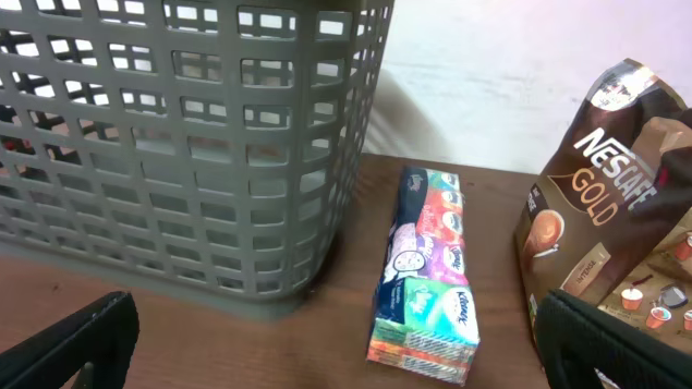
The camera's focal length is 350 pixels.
Judging by depth only, is the spot at pixel <627, 171> nearer to the viewer than the spot at pixel <670, 37>? Answer yes or no.
Yes.

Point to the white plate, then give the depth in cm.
The camera can't see the white plate from here.

Where in the image can you see a tissue pack?
<427, 276>

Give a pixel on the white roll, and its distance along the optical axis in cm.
I can't answer that: there isn't a white roll in the photo.

